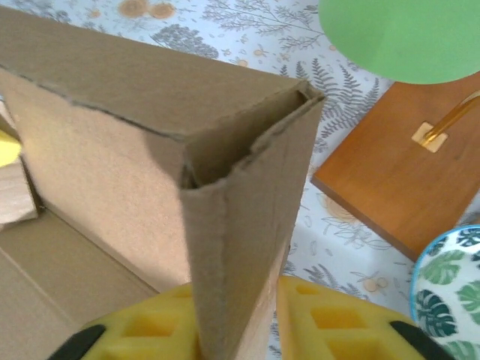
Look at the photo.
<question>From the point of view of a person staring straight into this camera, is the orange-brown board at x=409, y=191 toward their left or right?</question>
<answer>left</answer>
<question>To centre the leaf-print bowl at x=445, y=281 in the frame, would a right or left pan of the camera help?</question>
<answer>right</answer>
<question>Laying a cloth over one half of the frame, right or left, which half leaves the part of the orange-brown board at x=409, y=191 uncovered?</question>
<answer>left</answer>
